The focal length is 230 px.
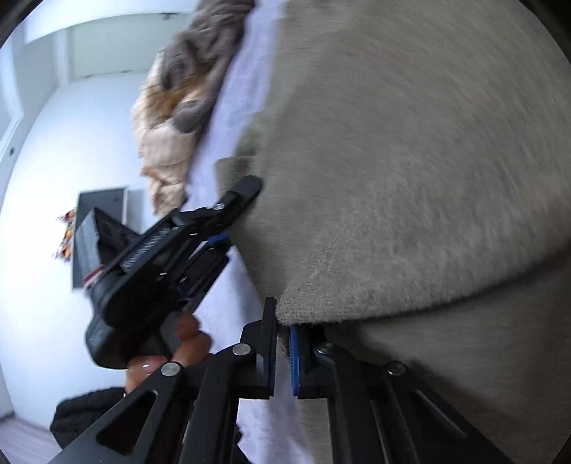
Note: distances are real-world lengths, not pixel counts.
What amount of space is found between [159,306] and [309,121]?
0.491 feet

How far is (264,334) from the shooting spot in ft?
0.30

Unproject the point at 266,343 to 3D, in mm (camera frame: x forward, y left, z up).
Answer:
(84, 7, -45)

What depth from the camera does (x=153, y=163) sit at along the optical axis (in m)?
0.41

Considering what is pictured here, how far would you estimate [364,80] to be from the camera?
3.50 inches

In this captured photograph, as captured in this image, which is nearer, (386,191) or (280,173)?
(386,191)

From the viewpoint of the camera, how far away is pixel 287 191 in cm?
14.4

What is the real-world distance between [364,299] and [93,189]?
5.630 feet

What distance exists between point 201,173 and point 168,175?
0.13 meters

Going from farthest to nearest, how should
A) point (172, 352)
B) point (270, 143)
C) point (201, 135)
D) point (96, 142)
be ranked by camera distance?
point (96, 142) → point (201, 135) → point (270, 143) → point (172, 352)

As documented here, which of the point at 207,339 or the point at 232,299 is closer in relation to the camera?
the point at 207,339

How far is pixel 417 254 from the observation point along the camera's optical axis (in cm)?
7.3

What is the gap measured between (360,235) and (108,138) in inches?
75.94

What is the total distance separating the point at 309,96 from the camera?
0.397 ft

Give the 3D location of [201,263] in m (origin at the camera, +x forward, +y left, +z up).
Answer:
(0.168, 0.065, -0.024)

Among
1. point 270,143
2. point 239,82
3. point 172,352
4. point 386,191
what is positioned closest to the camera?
point 386,191

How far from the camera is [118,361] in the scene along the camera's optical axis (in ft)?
0.33

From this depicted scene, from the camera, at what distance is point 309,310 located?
0.10m

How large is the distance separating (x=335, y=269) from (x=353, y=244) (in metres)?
0.01

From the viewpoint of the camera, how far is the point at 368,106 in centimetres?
9.1

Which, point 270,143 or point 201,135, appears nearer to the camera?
point 270,143

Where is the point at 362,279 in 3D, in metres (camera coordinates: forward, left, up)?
(0.087, -0.031, -0.018)
